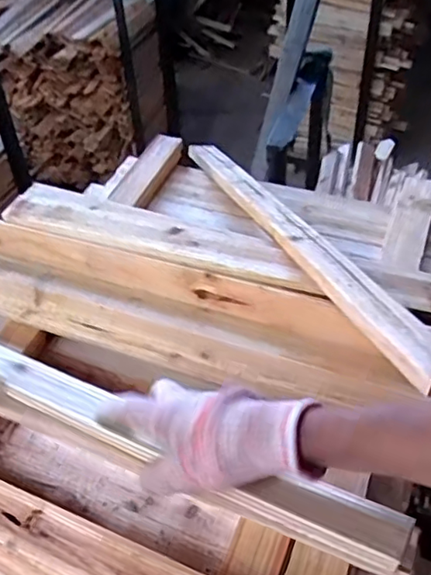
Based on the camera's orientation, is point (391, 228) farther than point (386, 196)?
No

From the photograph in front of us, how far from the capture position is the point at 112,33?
2.356m

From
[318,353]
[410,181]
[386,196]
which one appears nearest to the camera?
[318,353]

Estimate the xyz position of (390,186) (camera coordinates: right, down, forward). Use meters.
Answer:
(0.385, -0.222, 1.334)

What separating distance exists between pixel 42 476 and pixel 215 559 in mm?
176

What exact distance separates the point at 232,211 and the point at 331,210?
127 mm

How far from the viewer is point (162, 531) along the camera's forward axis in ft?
1.566

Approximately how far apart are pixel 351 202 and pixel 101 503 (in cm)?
50.0

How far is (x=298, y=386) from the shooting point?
1.696ft

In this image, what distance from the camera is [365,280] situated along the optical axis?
0.530m

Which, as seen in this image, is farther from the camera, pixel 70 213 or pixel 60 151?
pixel 60 151

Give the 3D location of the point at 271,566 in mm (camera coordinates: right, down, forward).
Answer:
(42, 208, 426)

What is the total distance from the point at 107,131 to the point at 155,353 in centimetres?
226.8

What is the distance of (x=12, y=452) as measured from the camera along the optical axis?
1.750 ft

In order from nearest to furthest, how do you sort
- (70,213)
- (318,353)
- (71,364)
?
(318,353), (71,364), (70,213)

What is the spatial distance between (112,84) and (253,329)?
2138 mm

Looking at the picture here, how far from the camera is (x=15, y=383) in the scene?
506mm

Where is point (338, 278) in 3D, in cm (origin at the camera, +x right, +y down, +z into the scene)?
(10.8, -0.7, 52.3)

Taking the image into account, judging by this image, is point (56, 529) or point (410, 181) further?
point (410, 181)

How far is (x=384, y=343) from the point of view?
1.480ft

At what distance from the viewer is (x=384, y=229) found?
28.97 inches

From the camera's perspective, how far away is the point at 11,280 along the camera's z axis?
0.645 metres

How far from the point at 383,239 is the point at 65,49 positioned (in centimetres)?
206.2
